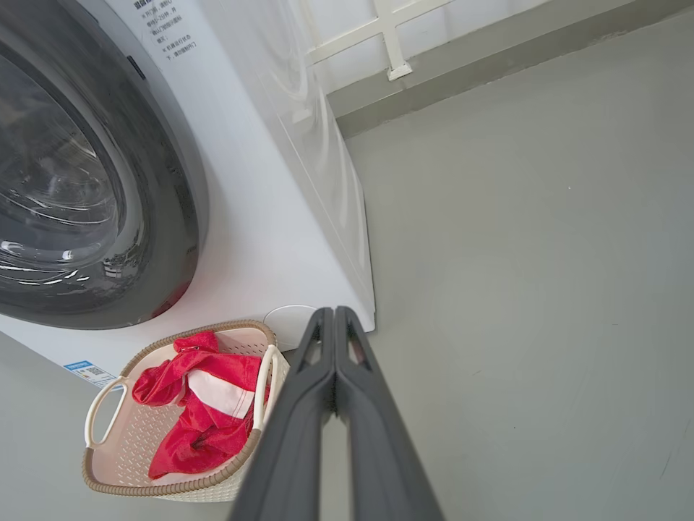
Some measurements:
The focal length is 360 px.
**Question:** Depth to the white railing located at x=388, y=36, please. (Unit: inches) A rough figure will do. Spell it out.
**Answer:** forty inches

**Question:** Depth to the cream basket located at x=113, y=449, please. (Unit: inches) A rough figure will do. Spell it out.
**Answer:** nineteen inches

**Question:** Depth to the washing machine located at x=265, y=216, please. (Unit: inches) A rough figure will do. Spell it out.
**Answer:** sixteen inches

**Question:** Depth to pixel x=306, y=160, please. (Unit: inches) A rough figure will do. Spell it out.
**Answer:** seventeen inches

**Question:** Depth to pixel x=157, y=412, please. (Unit: inches) A rough figure will do. Spell it out.
**Answer:** twenty-two inches

**Question:** Depth to pixel x=242, y=375, please. (Unit: inches) A rough figure will do. Spell it out.
**Answer:** eighteen inches

**Question:** the camera and pixel x=470, y=35 less than 60 inches apart? Yes or no?
**Answer:** yes

**Question:** Check if pixel x=660, y=128 is closer to camera than pixel x=238, y=249. Yes or no?
**Answer:** no

